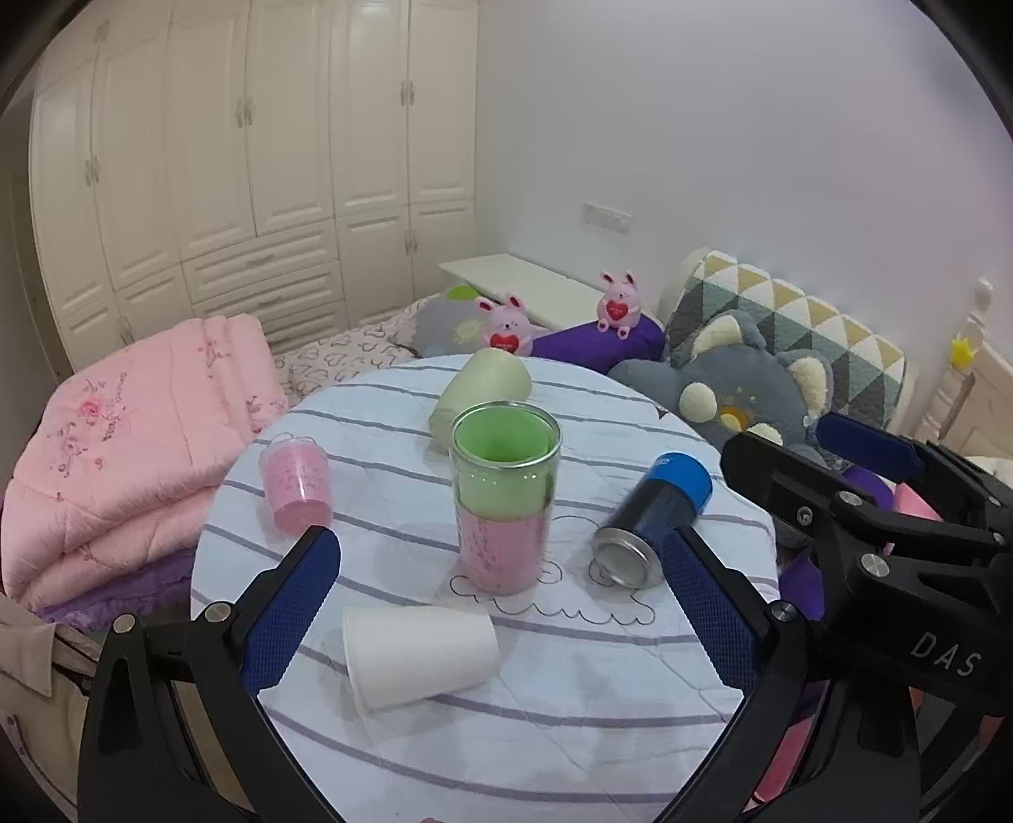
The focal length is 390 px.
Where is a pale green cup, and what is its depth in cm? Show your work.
Pixel: (480, 390)
Edges: (428, 423), (523, 361)
Apparent span = √((523 - 428)² + (423 - 361)²) = 113 px
Real span ≈ 11.8 cm
Distance from the camera = focal length · real span / apparent span = 390 · 11.8 / 113 = 40.7 cm
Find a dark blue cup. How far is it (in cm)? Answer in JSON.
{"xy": [652, 518], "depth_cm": 26.0}
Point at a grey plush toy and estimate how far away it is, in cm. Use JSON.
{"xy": [748, 393], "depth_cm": 71.7}
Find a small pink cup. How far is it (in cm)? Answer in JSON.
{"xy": [297, 484], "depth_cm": 28.6}
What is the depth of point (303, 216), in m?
1.490
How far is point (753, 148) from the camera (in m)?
0.737
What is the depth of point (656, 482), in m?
0.289
